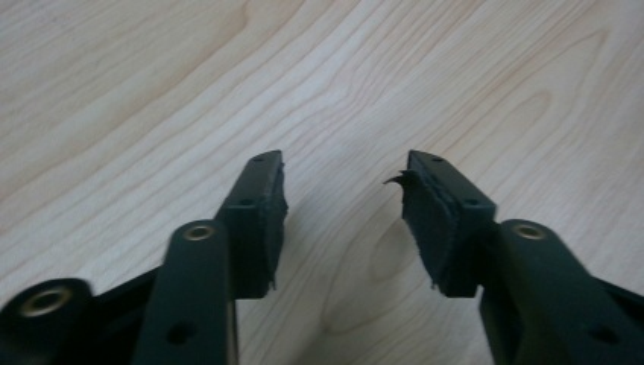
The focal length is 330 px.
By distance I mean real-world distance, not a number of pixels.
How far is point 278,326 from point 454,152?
0.087m

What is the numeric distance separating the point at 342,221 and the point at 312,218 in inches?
0.41

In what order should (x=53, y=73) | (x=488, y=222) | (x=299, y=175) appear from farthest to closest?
(x=53, y=73)
(x=299, y=175)
(x=488, y=222)

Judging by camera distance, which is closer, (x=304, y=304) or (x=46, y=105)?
(x=304, y=304)

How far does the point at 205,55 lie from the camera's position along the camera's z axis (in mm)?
146

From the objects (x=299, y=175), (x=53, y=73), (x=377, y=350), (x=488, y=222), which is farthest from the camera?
(x=53, y=73)

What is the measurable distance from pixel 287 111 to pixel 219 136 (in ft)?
0.093

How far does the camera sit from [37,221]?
0.376 ft

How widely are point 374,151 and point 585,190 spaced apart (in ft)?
0.250

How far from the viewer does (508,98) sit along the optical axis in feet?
0.440

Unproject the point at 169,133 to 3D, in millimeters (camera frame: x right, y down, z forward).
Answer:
(-60, -20, 129)

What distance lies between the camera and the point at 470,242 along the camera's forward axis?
0.240 ft

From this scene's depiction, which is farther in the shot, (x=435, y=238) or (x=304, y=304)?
(x=304, y=304)

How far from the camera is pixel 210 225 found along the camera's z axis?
0.072 metres

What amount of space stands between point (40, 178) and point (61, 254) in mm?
33

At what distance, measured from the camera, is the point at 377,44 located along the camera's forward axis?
147 millimetres

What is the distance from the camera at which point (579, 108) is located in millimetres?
132

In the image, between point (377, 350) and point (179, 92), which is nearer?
point (377, 350)

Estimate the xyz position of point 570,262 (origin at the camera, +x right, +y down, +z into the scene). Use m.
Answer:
(0.046, 0.015, 0.061)

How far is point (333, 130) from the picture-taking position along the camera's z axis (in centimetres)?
12.9

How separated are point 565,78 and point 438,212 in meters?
0.109

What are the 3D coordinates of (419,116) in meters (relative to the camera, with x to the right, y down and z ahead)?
(0.039, -0.026, 0.131)

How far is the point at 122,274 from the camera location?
0.107 meters
